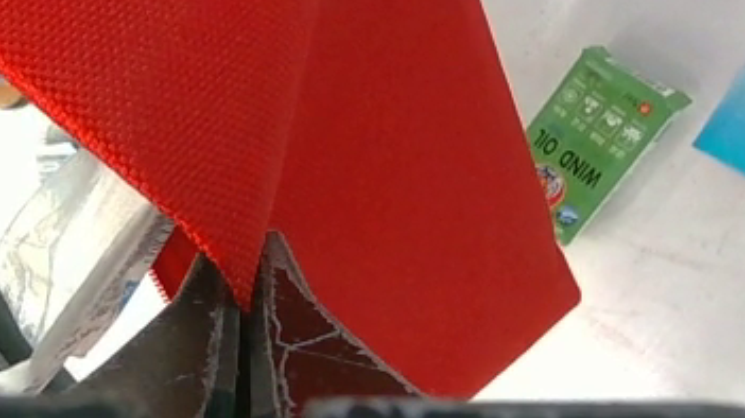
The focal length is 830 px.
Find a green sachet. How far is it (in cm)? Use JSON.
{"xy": [605, 113], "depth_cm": 26.0}
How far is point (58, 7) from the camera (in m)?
0.117
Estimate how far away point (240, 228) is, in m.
0.121
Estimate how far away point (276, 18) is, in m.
0.135
